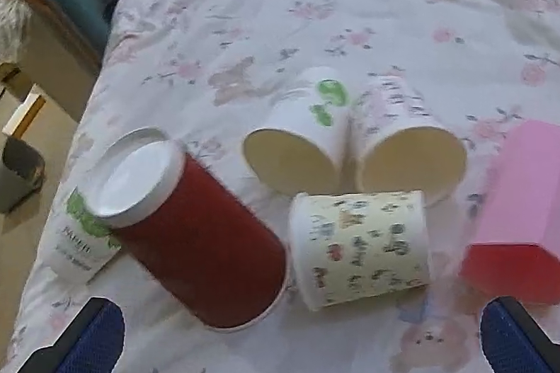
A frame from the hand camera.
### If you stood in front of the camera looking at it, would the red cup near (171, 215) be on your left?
no

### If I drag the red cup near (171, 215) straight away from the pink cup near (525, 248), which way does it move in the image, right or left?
left

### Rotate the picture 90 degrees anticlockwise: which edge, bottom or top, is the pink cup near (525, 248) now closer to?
top

